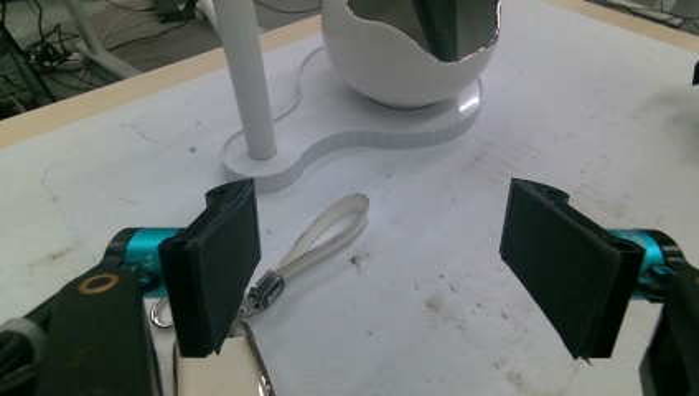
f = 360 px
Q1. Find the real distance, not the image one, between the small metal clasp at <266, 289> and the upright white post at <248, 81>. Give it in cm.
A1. 11.8 cm

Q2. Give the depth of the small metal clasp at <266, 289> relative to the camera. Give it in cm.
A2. 18.3 cm

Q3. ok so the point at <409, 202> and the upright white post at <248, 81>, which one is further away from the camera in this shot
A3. the point at <409, 202>

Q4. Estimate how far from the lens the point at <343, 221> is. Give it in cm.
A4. 23.3 cm

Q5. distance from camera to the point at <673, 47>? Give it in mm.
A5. 424 mm

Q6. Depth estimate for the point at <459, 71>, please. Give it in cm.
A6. 24.5 cm

